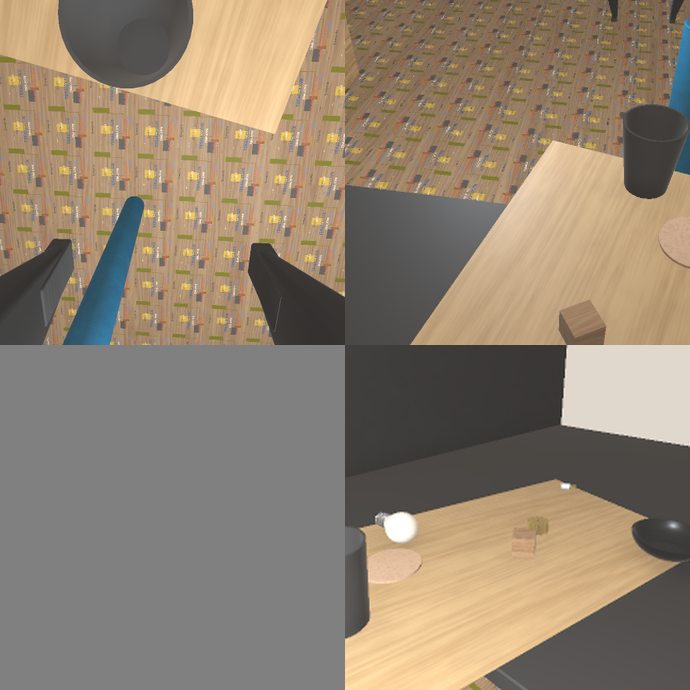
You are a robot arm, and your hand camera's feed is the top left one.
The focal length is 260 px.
How far am I from the cup, measured at the fingertips? I need it in inches.
I estimate 9.6 in.
